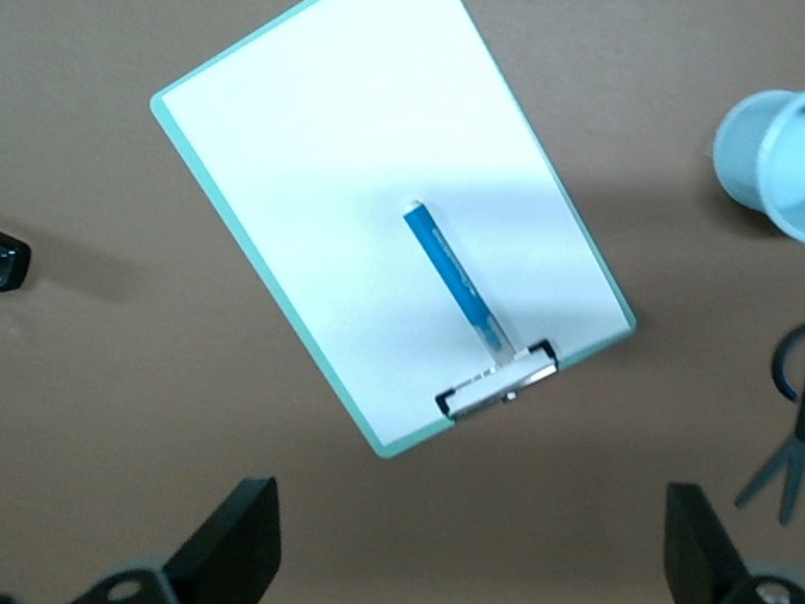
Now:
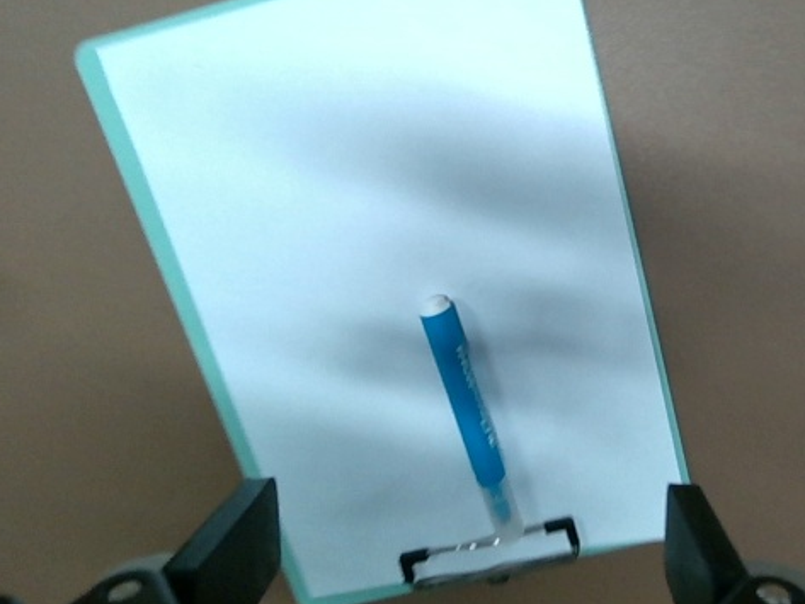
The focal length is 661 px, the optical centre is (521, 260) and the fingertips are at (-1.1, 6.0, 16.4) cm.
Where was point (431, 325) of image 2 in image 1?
[411, 220]
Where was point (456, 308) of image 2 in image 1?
[425, 206]
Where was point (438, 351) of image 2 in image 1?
[420, 236]
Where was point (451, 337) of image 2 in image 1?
[426, 224]
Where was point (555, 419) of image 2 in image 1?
[514, 266]
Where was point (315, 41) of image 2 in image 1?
[292, 57]
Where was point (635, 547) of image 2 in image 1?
[598, 349]
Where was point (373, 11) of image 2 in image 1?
[322, 27]
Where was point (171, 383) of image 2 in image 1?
[257, 313]
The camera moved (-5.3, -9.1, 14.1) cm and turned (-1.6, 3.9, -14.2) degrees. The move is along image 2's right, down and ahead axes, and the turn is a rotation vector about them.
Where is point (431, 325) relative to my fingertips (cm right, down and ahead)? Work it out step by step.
Match in image 1: (411, 220)
Lens distortion: small
With the camera's turn undone = (411, 220) rotated by (1.6, -3.9, 14.2) degrees = (380, 169)
Parallax in y = 169 - 325 = -156 px
Pixels from centre = 169 - 260 = -91 px
Depth = (focal length * move down - pixels from centre * move ahead) / parallax = (661 * (-9.1) - (-91) * 14.1) / (-156) = (-6015.1 - (-1283.1)) / (-156) = -4732 / (-156) = 30.3 cm
Right of the camera = (x - centre x) * depth / focal length = (431 - 521) * 30.3 / 661 = -4.1 cm
Down from the camera = (y - centre y) * depth / focal length = (325 - 260) * 30.3 / 661 = 3.0 cm
Offset = (right, down, depth) - fingertips = (-4.1, 3.0, 30.3) - (-1.1, 6.0, 16.4) = (-3.0, -3.0, 13.9) cm
Is that point where the fingertips would close? no
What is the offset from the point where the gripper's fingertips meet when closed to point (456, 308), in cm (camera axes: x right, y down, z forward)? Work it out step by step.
Match in image 1: (425, 206)
Lens distortion: small
With the camera's turn undone = (425, 206) rotated by (1.6, -3.9, 14.2) degrees = (397, 159)
Parallax in y = 159 - 308 = -149 px
Pixels from centre = 159 - 260 = -101 px
Depth = (focal length * move down - pixels from centre * move ahead) / parallax = (661 * (-9.1) - (-101) * 14.1) / (-149) = (-6015.1 - (-1424.1)) / (-149) = -4591 / (-149) = 30.8 cm
Right of the camera = (x - centre x) * depth / focal length = (456 - 521) * 30.8 / 661 = -3.0 cm
Down from the camera = (y - centre y) * depth / focal length = (308 - 260) * 30.8 / 661 = 2.2 cm
Offset = (right, down, depth) - fingertips = (-3.0, 2.2, 30.8) - (-1.1, 6.0, 16.4) = (-1.9, -3.8, 14.4) cm
Is that point where the fingertips would close? no
